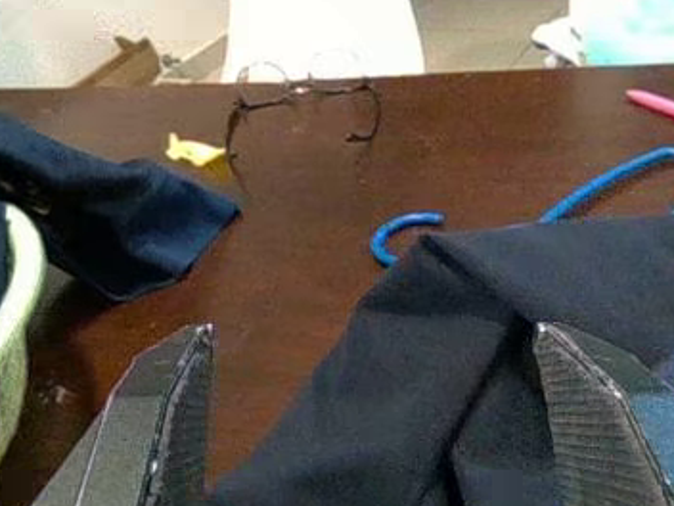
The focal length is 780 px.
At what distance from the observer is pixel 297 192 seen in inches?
23.35

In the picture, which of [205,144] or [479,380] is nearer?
[479,380]

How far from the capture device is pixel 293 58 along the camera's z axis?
133.7 centimetres

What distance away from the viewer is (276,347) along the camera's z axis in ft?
1.480

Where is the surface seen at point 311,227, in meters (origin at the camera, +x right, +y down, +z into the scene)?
(-0.020, -0.019, 0.548)

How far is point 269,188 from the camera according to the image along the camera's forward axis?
607mm

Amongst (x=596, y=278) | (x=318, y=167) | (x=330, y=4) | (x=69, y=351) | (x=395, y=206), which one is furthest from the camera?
(x=330, y=4)

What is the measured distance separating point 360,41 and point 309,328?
0.908m

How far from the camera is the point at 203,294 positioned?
510 millimetres

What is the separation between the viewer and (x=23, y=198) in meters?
0.471

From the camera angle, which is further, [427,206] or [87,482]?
[427,206]

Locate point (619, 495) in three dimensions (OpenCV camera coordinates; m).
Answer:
(0.030, 0.026, 0.086)

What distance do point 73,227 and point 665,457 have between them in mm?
475

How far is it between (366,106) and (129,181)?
0.830ft

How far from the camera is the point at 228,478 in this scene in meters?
0.318

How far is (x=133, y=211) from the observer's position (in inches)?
20.35

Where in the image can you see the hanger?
(596, 186)

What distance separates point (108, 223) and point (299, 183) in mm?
157
